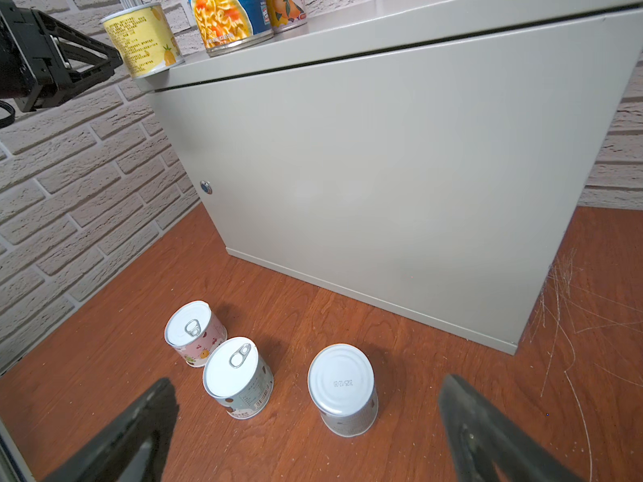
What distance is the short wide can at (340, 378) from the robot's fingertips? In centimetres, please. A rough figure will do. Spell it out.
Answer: twenty-four centimetres
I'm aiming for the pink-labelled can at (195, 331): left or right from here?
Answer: left
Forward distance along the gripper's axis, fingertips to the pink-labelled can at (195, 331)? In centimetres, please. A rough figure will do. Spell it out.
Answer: twenty-five centimetres
